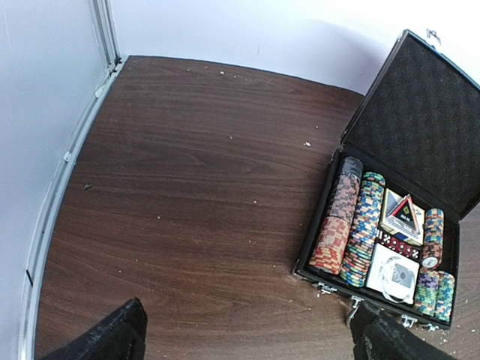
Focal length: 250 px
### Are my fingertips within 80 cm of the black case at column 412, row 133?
yes

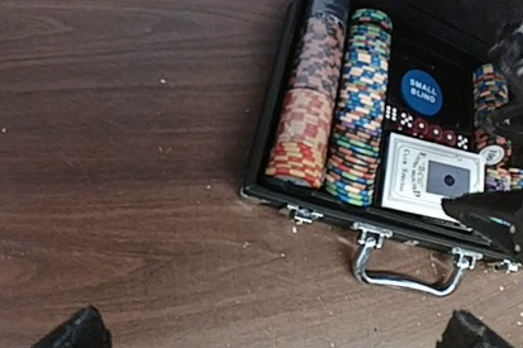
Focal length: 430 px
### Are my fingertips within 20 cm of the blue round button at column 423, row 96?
no

